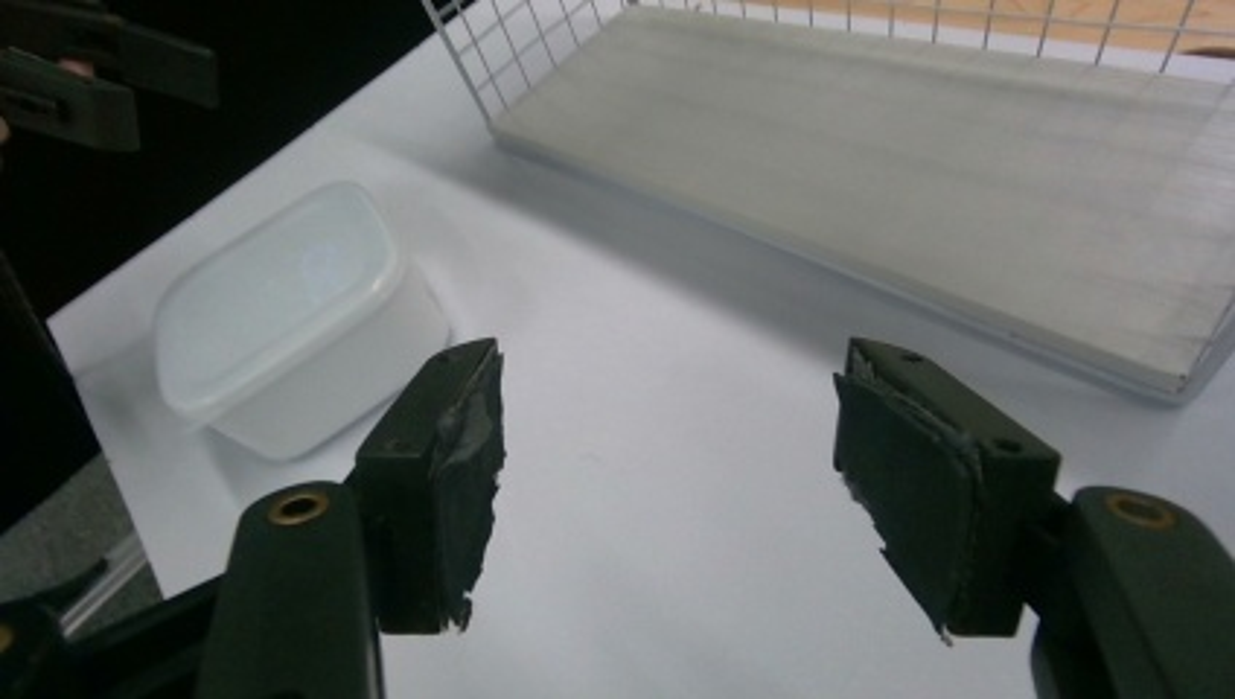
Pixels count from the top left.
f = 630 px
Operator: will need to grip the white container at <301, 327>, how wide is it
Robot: 11.5 cm
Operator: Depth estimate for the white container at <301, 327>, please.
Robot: 27.3 cm
